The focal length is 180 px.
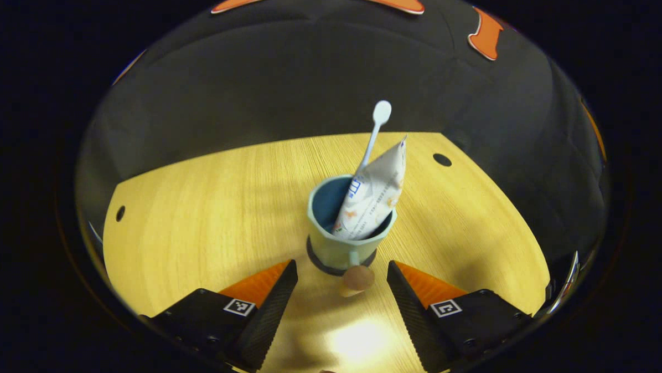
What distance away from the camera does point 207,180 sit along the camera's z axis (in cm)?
32.2

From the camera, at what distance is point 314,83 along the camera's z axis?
0.921 feet

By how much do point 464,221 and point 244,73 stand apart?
1.740ft

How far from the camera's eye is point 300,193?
31.5 cm

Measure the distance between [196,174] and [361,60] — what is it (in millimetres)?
444

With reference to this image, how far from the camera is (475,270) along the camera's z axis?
207 mm

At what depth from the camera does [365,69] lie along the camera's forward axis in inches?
10.68

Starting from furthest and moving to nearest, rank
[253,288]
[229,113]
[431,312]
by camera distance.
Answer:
[229,113], [253,288], [431,312]

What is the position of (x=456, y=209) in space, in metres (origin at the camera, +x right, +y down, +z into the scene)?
(0.263, 0.053, 0.302)

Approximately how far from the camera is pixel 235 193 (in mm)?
309

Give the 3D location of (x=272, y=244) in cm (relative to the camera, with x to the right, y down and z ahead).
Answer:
(-9.0, 9.9, 24.6)

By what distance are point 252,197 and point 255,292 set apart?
9.75 inches

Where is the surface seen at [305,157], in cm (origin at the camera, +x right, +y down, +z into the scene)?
(-5.4, -7.0, 37.2)

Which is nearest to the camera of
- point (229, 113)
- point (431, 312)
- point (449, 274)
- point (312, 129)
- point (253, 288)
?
point (431, 312)

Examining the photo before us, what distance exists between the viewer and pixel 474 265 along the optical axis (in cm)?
21.5

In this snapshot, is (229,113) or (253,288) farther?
(229,113)

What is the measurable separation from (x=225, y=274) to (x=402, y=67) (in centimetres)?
54.2

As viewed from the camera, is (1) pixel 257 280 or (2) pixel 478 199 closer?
(1) pixel 257 280

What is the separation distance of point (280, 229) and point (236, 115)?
26.2 centimetres

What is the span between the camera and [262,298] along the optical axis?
0.256 feet

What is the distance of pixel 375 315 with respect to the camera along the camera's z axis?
0.568 feet

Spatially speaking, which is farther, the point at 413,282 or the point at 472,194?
the point at 472,194

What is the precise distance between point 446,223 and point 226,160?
1.616ft
